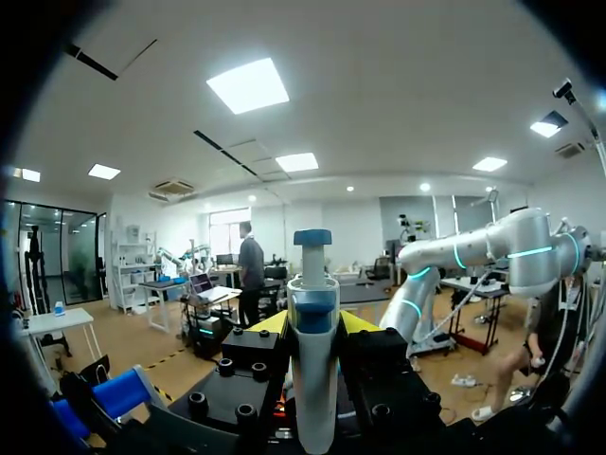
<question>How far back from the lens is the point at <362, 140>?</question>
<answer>251.1 centimetres</answer>
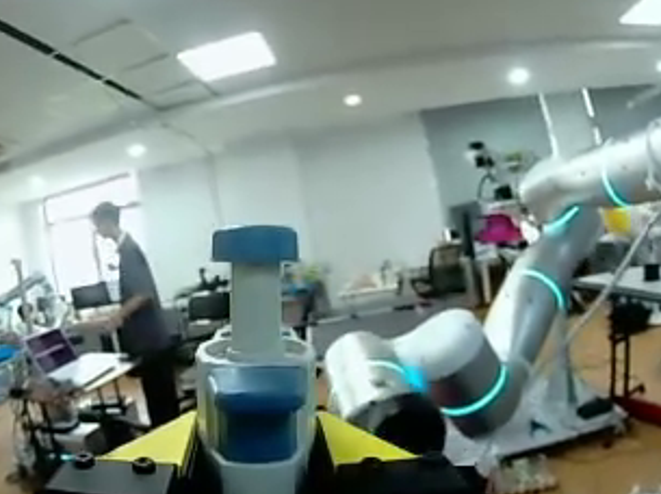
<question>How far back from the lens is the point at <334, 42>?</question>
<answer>327.5 centimetres</answer>
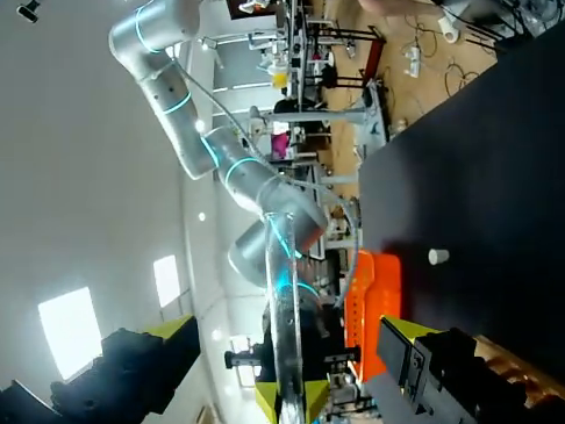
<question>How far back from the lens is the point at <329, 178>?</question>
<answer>190.7 centimetres</answer>
